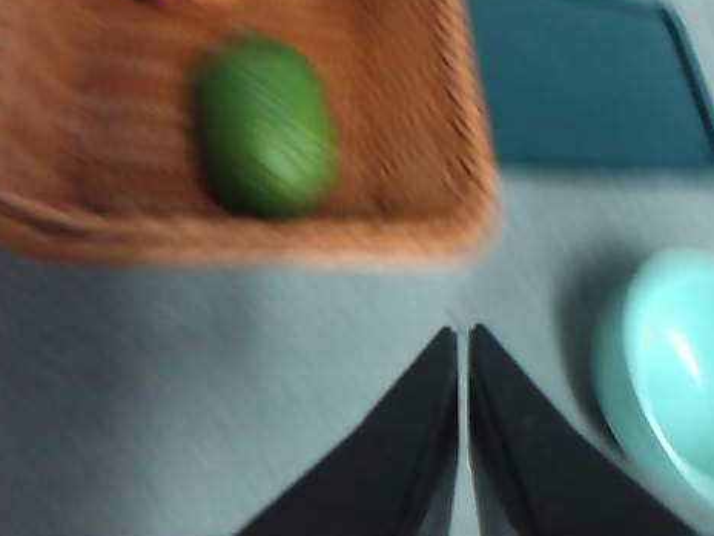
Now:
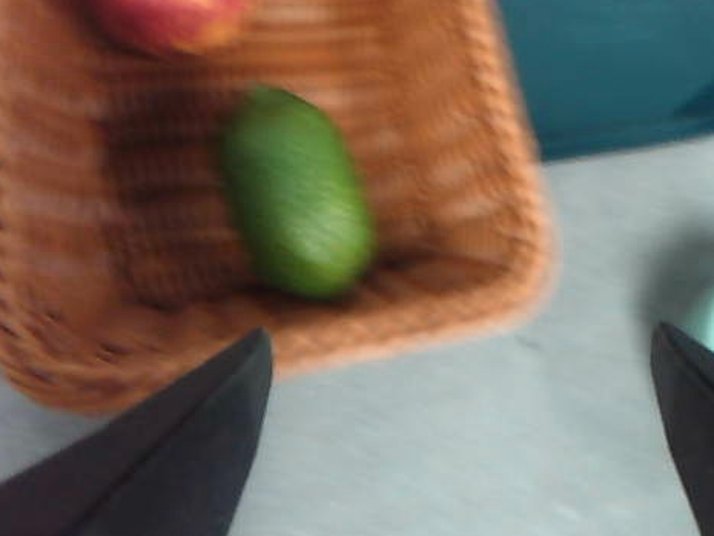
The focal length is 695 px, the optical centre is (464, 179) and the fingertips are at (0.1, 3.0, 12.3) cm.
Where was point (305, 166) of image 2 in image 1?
[289, 92]
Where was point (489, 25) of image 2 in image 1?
[459, 26]
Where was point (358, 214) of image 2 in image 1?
[326, 144]
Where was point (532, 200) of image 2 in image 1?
[481, 165]
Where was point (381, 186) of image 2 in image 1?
[346, 156]
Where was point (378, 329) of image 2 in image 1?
[329, 239]
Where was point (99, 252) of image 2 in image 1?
[58, 154]
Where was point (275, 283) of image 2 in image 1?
[233, 196]
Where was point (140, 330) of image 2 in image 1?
[88, 212]
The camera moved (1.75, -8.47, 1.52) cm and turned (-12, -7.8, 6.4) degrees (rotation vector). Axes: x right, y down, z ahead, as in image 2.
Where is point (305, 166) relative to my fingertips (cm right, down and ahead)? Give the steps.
Match in image 1: (289, 92)
Lens distortion: small
With the camera's turn undone = (289, 92) rotated by (12, 7.8, -6.4) degrees = (364, -42)
Disparity in y = -42 − 166 = -208 px
Pixels from centre = -42 − 179 = -221 px
Depth = (focal length × move down − pixels from centre × move ahead) ÷ disparity = (695 × (-8.47) − (-221) × 1.52) ÷ (-208) = (-5886.65 − (-335.92)) ÷ (-208) = -5550.73 ÷ (-208) = 26.7 cm
Right of the camera = (x − centre x) × depth ÷ focal length = (305 − 464) × 26.7 ÷ 695 = -6.1 cm
Down from the camera = (y − centre y) × depth ÷ focal length = (166 − 179) × 26.7 ÷ 695 = -0.5 cm
Offset = (right, down, depth) − fingertips = (-6.1, -0.5, 26.7) − (0.1, 3.0, 12.3) = (-6.2, -3.5, 14.4) cm
Is that point where the fingertips would close? no
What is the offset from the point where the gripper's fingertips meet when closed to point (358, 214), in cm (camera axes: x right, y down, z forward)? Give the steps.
Match in image 1: (326, 144)
Lens distortion: small
With the camera's turn undone = (326, 144) rotated by (12, 7.8, -6.4) degrees = (408, 7)
Disparity in y = 7 − 214 = -207 px
Pixels from centre = 7 − 179 = -172 px
Depth = (focal length × move down − pixels from centre × move ahead) ÷ disparity = (695 × (-8.47) − (-172) × 1.52) ÷ (-207) = (-5886.65 − (-261.44)) ÷ (-207) = -5625.21 ÷ (-207) = 27.2 cm
Right of the camera = (x − centre x) × depth ÷ focal length = (358 − 464) × 27.2 ÷ 695 = -4.1 cm
Down from the camera = (y − centre y) × depth ÷ focal length = (214 − 179) × 27.2 ÷ 695 = 1.4 cm
Offset = (right, down, depth) − fingertips = (-4.1, 1.4, 27.2) − (0.1, 3.0, 12.3) = (-4.2, -1.6, 14.9) cm
Is that point where the fingertips would close? no
